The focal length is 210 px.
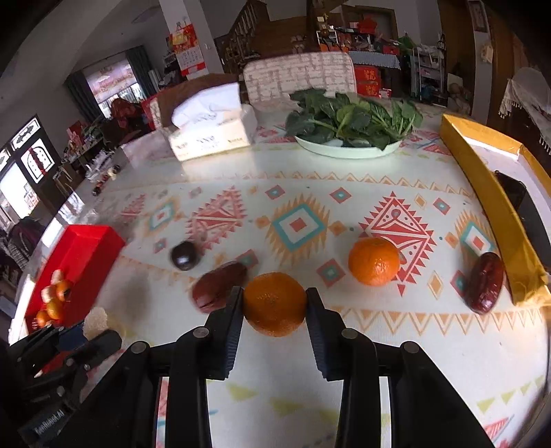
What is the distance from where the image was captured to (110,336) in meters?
0.106

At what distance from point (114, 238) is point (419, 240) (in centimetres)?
33.8

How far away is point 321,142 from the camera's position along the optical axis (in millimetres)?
244

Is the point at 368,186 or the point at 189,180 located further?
the point at 189,180

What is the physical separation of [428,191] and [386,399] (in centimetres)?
20.2

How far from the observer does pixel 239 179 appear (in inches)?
10.22

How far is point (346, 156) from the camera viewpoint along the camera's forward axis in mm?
233

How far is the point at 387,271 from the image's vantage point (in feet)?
0.386

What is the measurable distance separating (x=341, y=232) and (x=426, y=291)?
0.287ft

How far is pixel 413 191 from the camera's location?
0.604 ft

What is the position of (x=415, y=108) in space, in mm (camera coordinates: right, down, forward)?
(185, -167, 187)

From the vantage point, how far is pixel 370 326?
0.397 ft

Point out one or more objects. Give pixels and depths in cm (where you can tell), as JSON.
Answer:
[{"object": "tissue box", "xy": [210, 134], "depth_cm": 29.5}, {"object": "red date", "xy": [217, 286], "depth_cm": 13.6}, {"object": "dark plum", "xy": [185, 255], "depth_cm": 17.1}, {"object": "yellow-rimmed box", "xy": [482, 186]}, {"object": "orange", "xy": [274, 303], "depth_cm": 10.0}]

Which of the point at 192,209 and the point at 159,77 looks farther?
the point at 159,77

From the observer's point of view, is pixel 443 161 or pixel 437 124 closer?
pixel 443 161

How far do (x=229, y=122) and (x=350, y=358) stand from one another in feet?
1.052

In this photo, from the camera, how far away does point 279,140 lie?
1.010 ft

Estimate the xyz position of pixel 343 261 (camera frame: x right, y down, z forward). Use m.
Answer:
(0.055, 0.018, 0.156)
